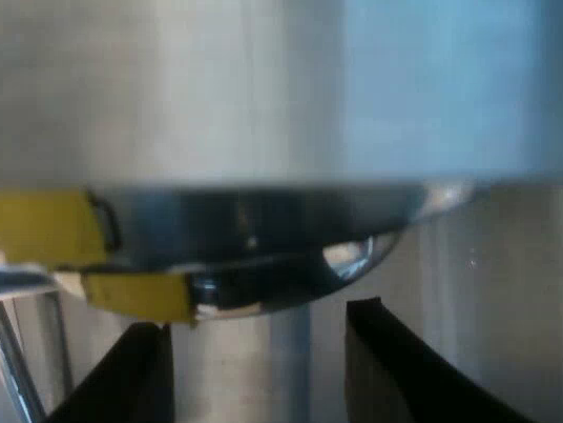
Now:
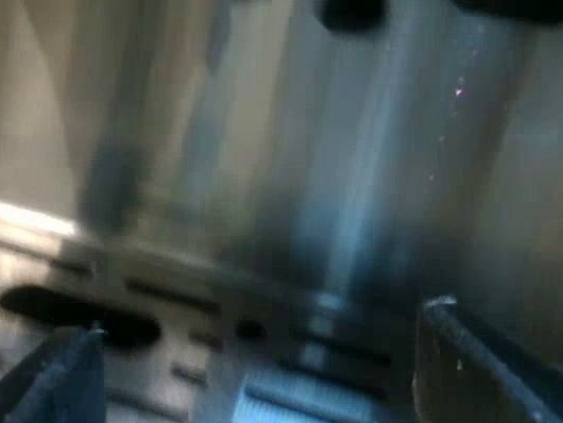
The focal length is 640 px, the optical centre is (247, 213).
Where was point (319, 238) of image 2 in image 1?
out of view
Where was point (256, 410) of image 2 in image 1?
out of view
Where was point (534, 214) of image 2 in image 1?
out of view
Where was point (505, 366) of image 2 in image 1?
on the gripper
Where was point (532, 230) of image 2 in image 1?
out of view
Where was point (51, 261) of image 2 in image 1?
out of view
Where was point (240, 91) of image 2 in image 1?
hidden
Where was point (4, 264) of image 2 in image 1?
out of view
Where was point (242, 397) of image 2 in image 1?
out of view
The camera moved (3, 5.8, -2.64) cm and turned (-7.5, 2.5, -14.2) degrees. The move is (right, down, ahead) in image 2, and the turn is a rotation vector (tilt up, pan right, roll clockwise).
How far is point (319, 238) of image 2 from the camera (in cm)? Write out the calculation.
In image 1: out of view, so can't triangulate
Depth by eye ≈ 22.2 cm
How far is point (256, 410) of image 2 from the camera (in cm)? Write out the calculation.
In image 1: out of view, so can't triangulate
Depth by eye ≈ 19.1 cm
